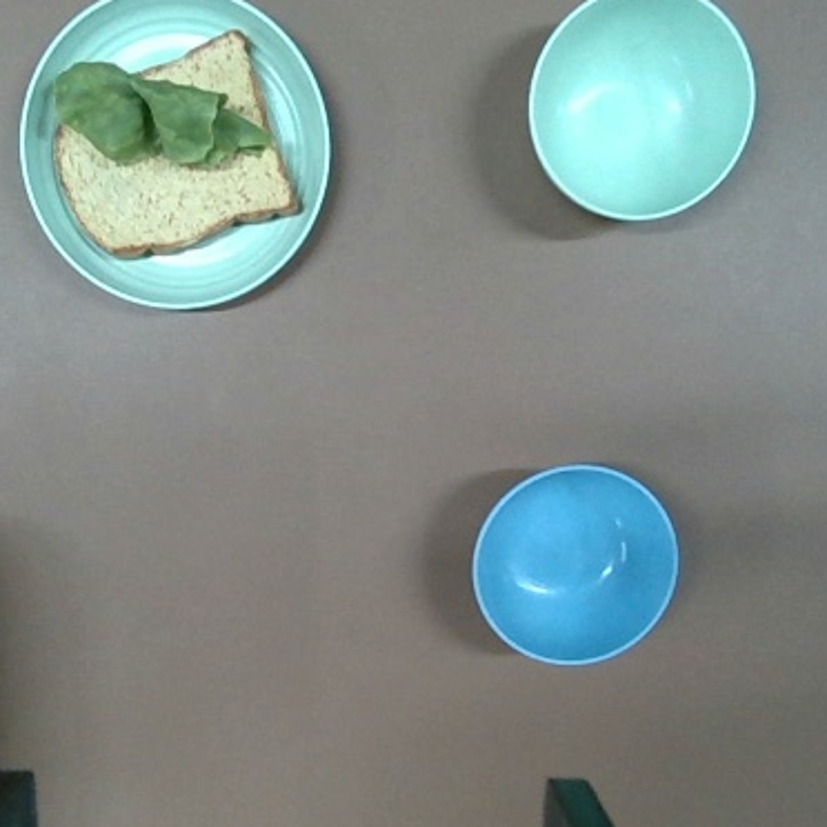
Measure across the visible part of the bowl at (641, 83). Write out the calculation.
True size ≈ 13.3 cm
Edges: (530, 101), (754, 101)
Size in pixels = 754 − 530 = 224 px
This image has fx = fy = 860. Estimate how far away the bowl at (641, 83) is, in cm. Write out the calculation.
Depth = focal length × true size ÷ size in pixels = 860 × 13.3 ÷ 224 = 51.1 cm
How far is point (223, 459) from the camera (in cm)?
60.7
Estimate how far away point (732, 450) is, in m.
0.604
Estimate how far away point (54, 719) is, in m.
0.644
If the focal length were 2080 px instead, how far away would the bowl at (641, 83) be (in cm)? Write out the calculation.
Depth = focal length × true size ÷ size in pixels = 2080 × 13.3 ÷ 224 = 123.5 cm
